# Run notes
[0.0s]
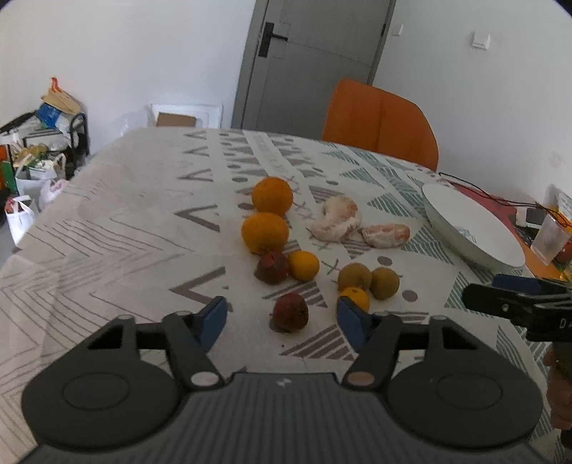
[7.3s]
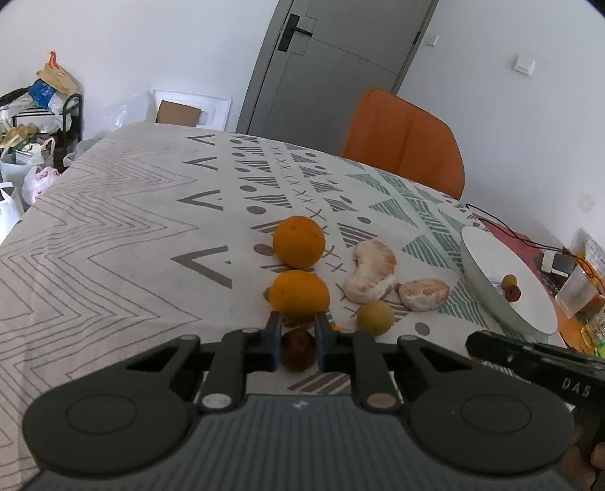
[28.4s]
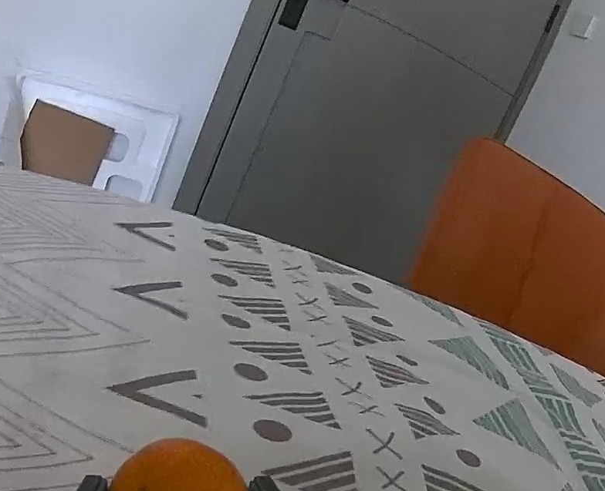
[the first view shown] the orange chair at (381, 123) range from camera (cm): 82.1
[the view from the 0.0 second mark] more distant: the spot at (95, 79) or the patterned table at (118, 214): spot at (95, 79)
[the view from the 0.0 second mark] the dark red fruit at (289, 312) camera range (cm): 16.6
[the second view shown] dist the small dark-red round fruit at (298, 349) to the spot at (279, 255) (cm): 9.4
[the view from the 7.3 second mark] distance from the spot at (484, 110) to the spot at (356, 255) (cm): 122.1
